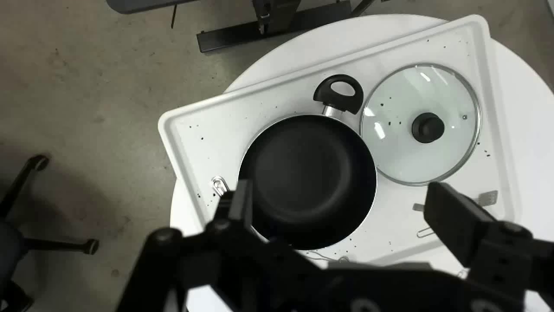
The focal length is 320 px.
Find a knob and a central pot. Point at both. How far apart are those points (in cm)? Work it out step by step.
Knob: at (427, 128), depth ≈ 63.1 cm
Central pot: at (308, 182), depth ≈ 66.6 cm
Difference across the image ≈ 25.7 cm
Depth difference = 66.6 - 63.1 = 3.5 cm
Straight-line distance = √(difference across the image² + depth difference²) = √(25.7² + 3.5²) = 25.9 cm
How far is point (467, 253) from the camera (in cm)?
12.8
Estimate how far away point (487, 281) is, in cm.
8.5
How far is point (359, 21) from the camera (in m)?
0.620
